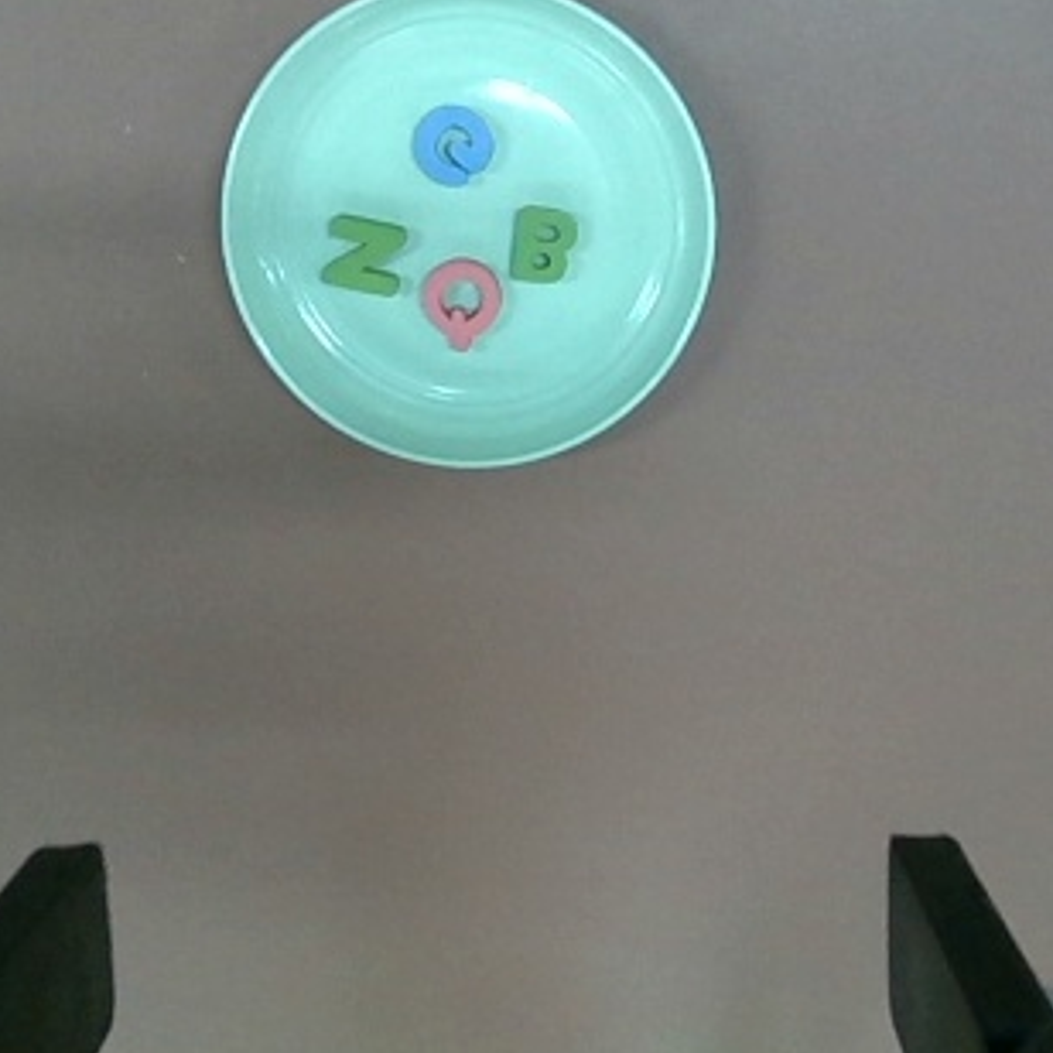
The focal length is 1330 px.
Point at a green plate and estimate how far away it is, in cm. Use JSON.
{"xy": [466, 196], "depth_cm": 54.8}
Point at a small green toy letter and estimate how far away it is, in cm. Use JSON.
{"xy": [377, 241], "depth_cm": 54.7}
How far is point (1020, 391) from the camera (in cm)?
57.0
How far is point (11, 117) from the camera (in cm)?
54.4
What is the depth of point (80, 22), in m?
0.535
